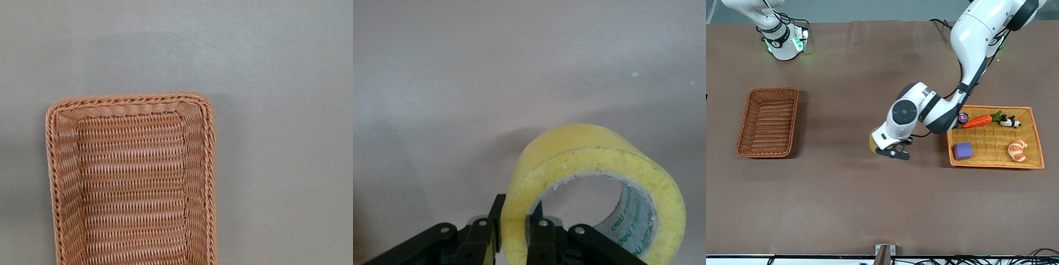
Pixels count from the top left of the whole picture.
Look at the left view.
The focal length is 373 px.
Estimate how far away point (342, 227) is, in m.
0.634
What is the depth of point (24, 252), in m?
0.619
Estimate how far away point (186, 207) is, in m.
0.613
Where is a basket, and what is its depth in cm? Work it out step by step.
Position in the image: (131, 201)
Edges: (52, 208), (214, 200)
Size in pixels = sqrt((214 - 52)^2 + (208 - 200)^2) = 162 px
Actual size ≈ 24.2 cm
Depth = focal length * actual size / size in pixels = 373 * 24.2 / 162 = 55.7 cm
